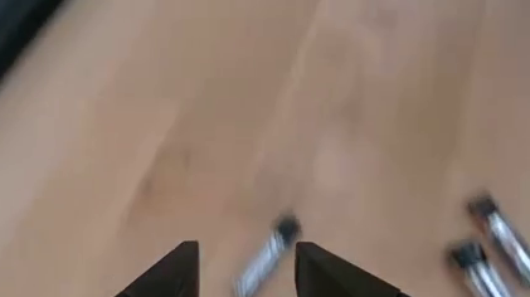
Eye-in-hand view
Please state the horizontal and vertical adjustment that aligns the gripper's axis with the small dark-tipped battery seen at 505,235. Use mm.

Go 114 mm right and 24 mm down.

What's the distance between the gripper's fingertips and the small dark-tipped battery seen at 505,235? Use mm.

My estimate: 132 mm.

